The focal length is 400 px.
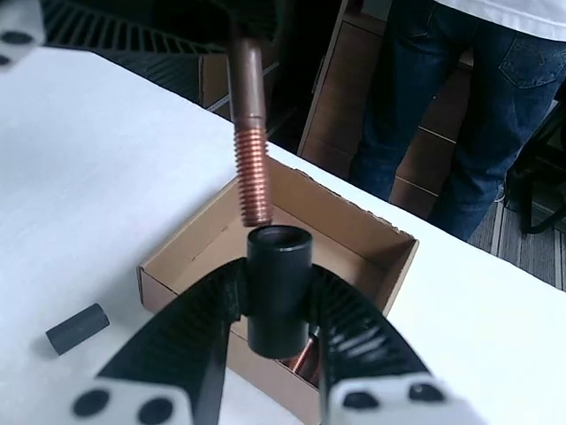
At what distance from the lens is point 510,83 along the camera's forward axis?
81.5cm

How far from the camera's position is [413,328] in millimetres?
330

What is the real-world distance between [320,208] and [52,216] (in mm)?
225

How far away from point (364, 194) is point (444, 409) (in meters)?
0.363

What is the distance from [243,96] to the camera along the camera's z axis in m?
0.112

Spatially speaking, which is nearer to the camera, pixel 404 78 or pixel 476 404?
pixel 476 404

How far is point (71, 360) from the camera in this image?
25.9 cm

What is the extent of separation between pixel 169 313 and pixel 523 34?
0.865 metres

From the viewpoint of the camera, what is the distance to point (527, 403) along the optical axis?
308 millimetres

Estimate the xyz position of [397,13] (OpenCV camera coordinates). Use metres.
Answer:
(0.228, -0.422, 0.849)

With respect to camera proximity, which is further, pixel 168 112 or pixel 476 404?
pixel 168 112

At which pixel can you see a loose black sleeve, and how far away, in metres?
(76, 328), 0.261 metres

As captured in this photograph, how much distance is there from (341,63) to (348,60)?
2.4 cm

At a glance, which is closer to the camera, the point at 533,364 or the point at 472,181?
the point at 533,364

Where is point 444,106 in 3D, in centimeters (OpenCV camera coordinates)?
(43.4, -29.9, 112.7)

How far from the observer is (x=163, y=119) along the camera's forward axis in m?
0.442

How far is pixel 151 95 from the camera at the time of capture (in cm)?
46.6

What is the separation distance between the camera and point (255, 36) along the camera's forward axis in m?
0.110
